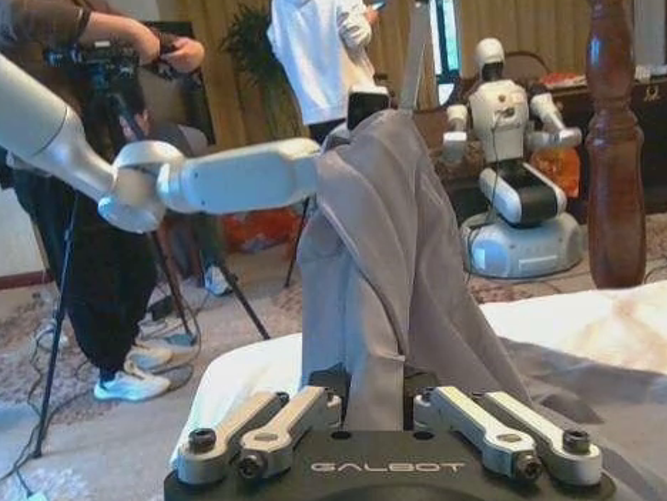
Please report the distance between the lens and pixel (163, 361). 7.4 feet.
Tell me how far into the scene pixel (61, 199) sits, measured from the camera. It's roughly 5.7 feet from the lens.
Can you tell how far pixel (576, 159) is from the camera? It's roughly 10.1 feet from the lens.
Tell me the distance from the camera to pixel (277, 316). 8.7 feet, roughly.
Could you check if pixel (622, 297) is closer to the camera than 2 feet? No
Depth to pixel (66, 364), please. Looks like 8.0 feet.
I want to know how far pixel (565, 381) is from the camera. It's 1.9 feet away.
Can you estimate how far pixel (61, 199) is from pixel (565, 381)? About 5.4 feet apart.
